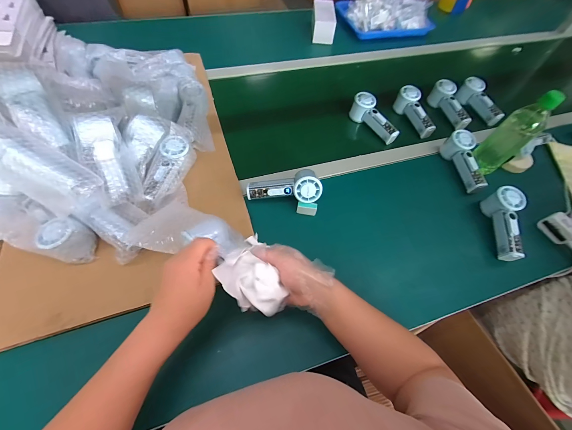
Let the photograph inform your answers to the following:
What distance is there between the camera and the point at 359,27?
0.928 meters

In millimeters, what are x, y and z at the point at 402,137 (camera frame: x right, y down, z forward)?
(352, -235, 778)

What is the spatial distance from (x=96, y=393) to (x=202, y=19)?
135.6 cm

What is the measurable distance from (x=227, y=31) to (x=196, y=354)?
50.23 inches

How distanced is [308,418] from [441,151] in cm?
66.1

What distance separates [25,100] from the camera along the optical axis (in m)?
0.417

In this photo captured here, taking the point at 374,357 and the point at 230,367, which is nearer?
the point at 374,357

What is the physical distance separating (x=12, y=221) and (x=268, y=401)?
19.93 inches

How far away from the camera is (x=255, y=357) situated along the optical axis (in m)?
0.458

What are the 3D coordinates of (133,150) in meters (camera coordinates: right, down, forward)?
(-0.292, -0.124, 0.491)

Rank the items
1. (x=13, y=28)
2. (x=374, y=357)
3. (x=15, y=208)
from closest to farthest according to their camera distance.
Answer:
(x=374, y=357), (x=15, y=208), (x=13, y=28)

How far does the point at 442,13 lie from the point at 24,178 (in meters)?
1.497

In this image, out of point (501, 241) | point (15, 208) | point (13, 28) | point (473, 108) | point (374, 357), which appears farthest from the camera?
point (473, 108)

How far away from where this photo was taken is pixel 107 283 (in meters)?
0.437

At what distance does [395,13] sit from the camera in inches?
36.58

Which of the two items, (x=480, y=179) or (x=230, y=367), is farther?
(x=480, y=179)

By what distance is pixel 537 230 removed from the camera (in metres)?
0.573

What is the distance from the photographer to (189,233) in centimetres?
37.9

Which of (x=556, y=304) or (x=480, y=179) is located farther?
(x=556, y=304)

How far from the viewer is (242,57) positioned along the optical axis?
3.939 feet

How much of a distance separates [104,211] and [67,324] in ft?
0.609

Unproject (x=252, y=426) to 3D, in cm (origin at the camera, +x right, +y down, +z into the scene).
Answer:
(-3.2, 20.1, 24.4)

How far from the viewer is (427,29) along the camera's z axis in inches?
36.64
